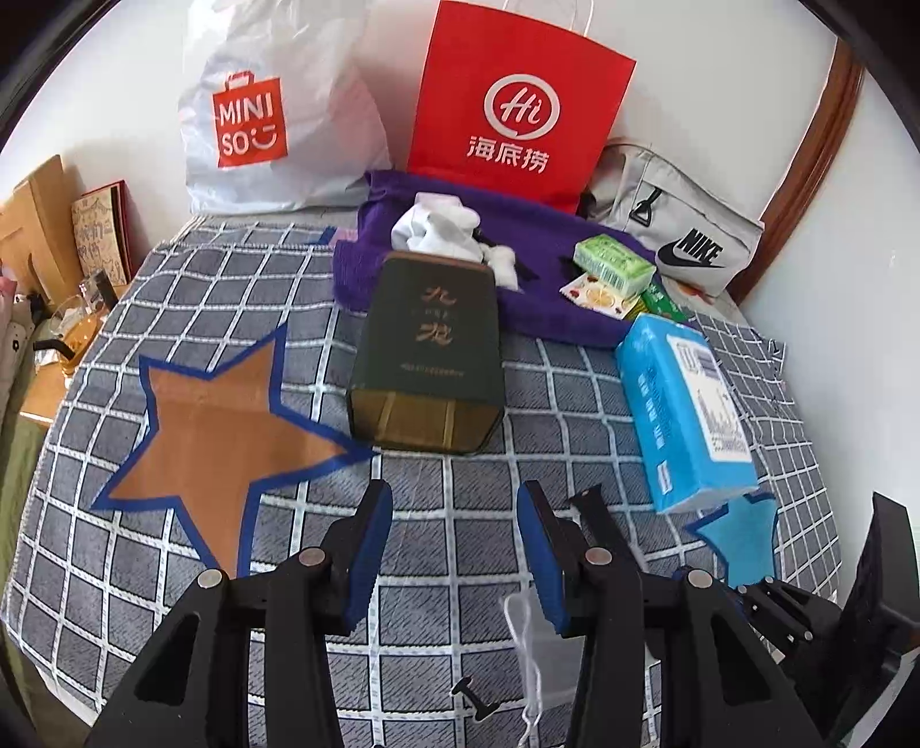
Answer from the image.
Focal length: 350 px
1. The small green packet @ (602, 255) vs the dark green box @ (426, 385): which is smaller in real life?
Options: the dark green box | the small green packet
the small green packet
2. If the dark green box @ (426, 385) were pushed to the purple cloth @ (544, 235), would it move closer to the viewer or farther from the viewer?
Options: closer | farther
farther
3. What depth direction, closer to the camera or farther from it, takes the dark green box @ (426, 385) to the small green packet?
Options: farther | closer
farther
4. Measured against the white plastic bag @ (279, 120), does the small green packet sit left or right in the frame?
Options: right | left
right
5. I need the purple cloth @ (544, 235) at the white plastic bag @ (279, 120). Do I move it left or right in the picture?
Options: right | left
left
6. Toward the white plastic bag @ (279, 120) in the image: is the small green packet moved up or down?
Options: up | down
up
